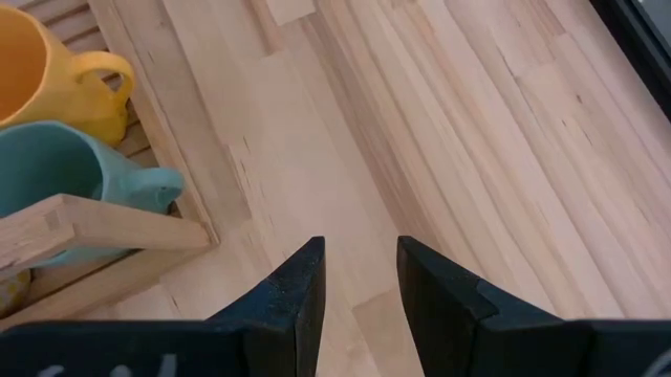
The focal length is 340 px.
In the left-right direction, how far is the mug seen at (52, 87) from the fingers?
left by 191mm
on the wrist cam picture how far up or down is the mug seen at (52, 87) from where the fingers aim
up by 41mm
Would the mug seen at (52, 87) remain out ahead of the end effector after it moves 90mm forward? (Y/N)
Y
